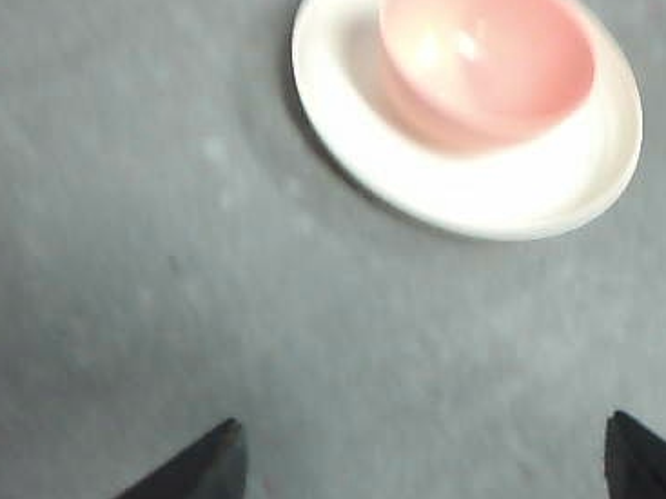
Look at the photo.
Question: If you measured from the camera, would point x=293, y=147 or point x=86, y=474 be closer?
Answer: point x=86, y=474

Question: Compute the norm of the vector from point x=521, y=69 to point x=86, y=474. (Unit: meters)
Answer: 0.307 m

Question: Does point x=392, y=0 fall at a range of less than 0.18 m from the camera?
Answer: no

Question: Quick sanity check: point x=260, y=95 more than 0.23 m out from the camera?
Answer: yes

